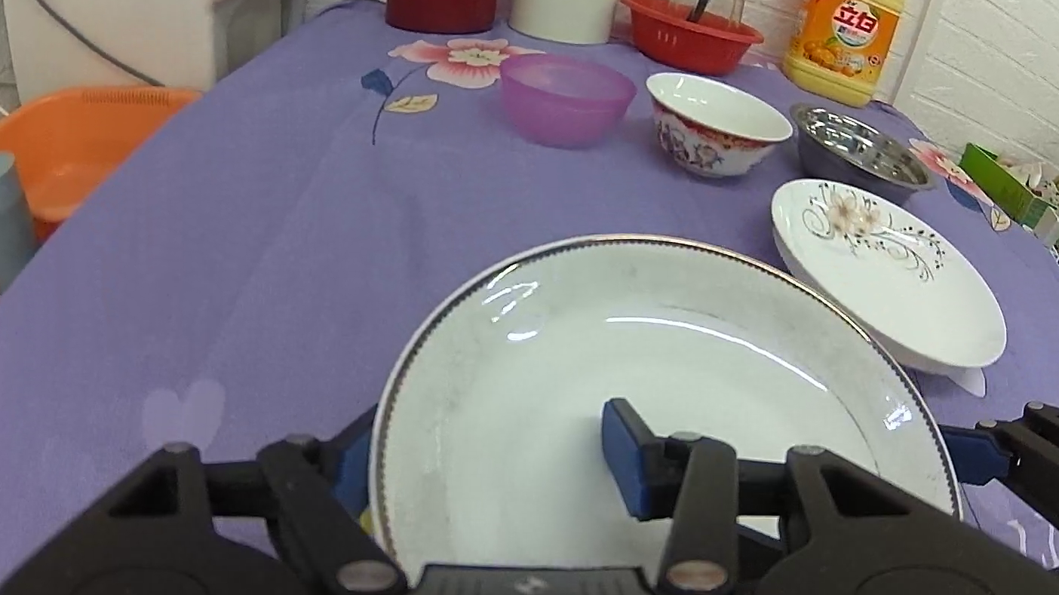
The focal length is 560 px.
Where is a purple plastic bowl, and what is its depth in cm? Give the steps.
Position in the image: (557, 99)
Endpoints: (501, 94), (627, 108)
Size in the image = sqrt((627 - 501)**2 + (108 - 94)**2) = 127 px
Real size ~ 8.7 cm
Depth = focal length * real size / size in the image = 560 * 8.7 / 127 = 38.4 cm
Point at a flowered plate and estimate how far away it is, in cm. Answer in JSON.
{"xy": [871, 256], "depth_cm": 34.1}
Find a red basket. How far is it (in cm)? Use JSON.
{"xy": [712, 44], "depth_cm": 59.2}
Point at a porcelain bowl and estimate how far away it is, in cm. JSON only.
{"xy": [716, 130], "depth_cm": 34.3}
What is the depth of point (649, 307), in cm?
18.6
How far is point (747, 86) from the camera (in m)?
0.633
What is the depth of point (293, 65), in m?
0.449
